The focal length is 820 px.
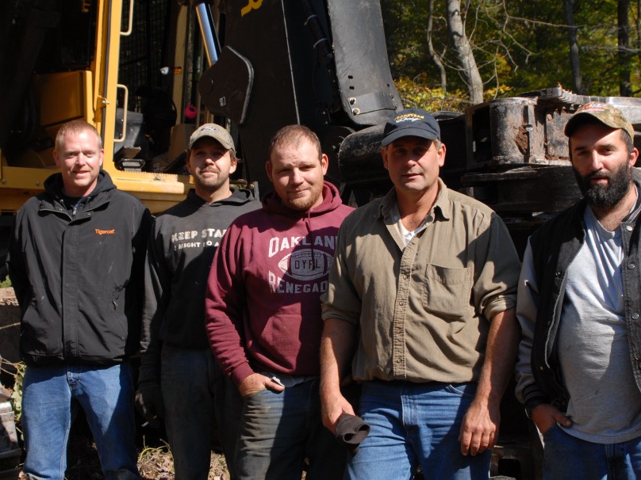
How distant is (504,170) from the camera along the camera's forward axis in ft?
11.6

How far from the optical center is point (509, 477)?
138 inches

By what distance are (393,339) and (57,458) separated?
68.1 inches

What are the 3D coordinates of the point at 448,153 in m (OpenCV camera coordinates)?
(0.61, -0.41, 3.89)

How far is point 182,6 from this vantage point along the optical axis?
274 inches

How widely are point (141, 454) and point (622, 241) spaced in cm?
342

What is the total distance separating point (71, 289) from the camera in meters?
3.53

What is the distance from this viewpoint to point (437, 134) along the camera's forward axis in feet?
9.33

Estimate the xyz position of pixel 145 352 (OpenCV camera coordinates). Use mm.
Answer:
(-751, 486, 3555)

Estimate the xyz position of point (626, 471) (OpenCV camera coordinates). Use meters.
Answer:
(0.90, 0.69, 2.40)

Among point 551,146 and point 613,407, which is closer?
point 613,407

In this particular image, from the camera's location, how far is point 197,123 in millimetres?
6870

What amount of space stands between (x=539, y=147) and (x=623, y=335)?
130 cm

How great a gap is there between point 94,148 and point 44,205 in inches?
13.2

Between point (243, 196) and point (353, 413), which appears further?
point (243, 196)

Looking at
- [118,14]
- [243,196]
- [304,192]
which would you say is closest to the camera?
[304,192]

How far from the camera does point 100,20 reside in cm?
585

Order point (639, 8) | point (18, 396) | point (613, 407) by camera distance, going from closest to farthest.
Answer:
point (613, 407) < point (18, 396) < point (639, 8)

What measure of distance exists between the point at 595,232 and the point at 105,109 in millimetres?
4182

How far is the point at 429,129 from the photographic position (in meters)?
2.82

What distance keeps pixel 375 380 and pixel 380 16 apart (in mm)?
2610

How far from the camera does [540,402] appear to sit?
2.58 metres

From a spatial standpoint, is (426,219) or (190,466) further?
(190,466)
